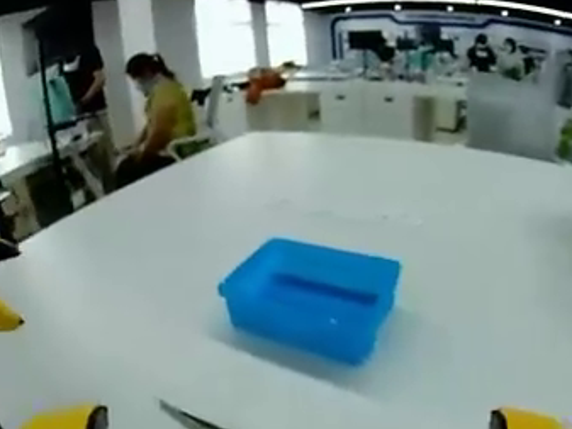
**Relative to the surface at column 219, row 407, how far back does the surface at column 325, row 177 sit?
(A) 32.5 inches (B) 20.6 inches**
B

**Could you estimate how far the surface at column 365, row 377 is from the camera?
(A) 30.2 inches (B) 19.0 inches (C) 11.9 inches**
C

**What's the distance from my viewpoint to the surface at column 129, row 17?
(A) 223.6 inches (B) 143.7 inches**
B

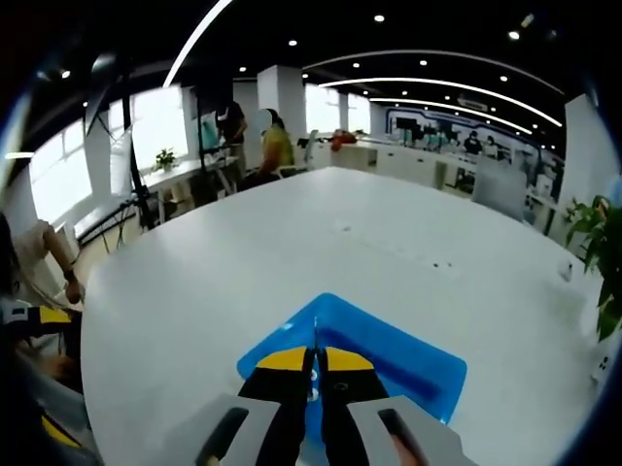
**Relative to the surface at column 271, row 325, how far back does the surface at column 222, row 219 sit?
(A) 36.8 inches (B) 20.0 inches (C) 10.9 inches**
C

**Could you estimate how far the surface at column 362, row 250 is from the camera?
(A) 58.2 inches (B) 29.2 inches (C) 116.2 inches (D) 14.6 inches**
D

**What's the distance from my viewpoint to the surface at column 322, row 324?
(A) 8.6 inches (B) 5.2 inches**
A

